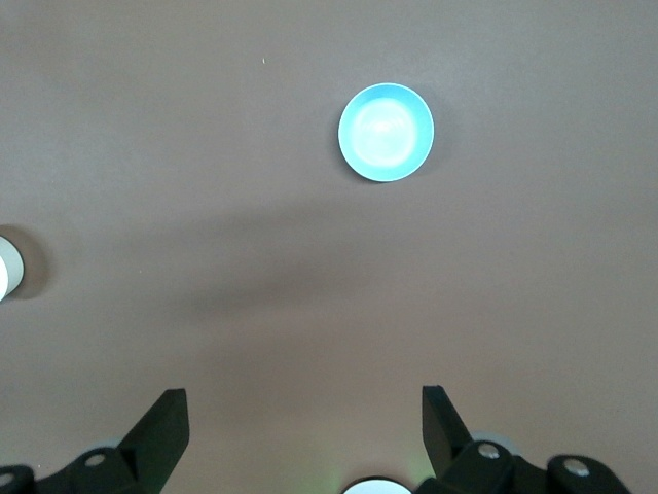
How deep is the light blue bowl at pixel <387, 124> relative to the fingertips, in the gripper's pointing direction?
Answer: Approximately 39 centimeters
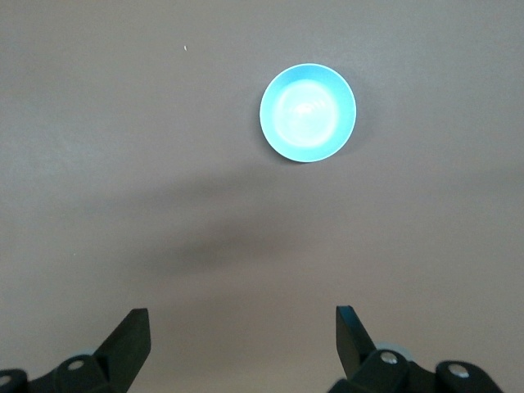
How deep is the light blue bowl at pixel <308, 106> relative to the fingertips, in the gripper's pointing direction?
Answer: Approximately 28 centimeters
